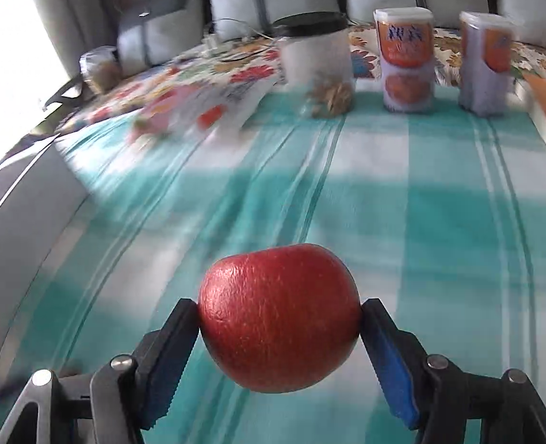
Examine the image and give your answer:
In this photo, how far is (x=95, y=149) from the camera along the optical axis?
48.6 centimetres

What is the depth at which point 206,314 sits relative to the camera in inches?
3.86

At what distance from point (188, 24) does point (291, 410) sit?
4.668ft

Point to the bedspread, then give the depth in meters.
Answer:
(464, 233), 0.182 meters

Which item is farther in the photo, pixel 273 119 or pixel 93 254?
pixel 273 119

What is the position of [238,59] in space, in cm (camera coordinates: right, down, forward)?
(-11.4, -52.4, 84.2)

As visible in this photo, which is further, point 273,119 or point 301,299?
point 273,119

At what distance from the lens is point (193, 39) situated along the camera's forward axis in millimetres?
1118

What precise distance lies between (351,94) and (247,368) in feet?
1.06

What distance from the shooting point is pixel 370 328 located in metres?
0.10

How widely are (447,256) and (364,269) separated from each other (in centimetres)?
6.0

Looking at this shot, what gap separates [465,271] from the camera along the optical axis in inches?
6.46

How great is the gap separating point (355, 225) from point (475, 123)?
203 mm

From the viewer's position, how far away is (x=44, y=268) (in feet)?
0.95

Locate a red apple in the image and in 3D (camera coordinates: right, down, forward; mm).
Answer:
(278, 317), at (2, 30, 89)

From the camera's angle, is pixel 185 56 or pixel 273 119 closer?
pixel 273 119

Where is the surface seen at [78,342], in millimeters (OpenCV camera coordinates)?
(-175, 106, 206)

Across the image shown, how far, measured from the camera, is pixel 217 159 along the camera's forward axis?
32.4cm

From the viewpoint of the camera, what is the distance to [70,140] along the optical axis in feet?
1.99
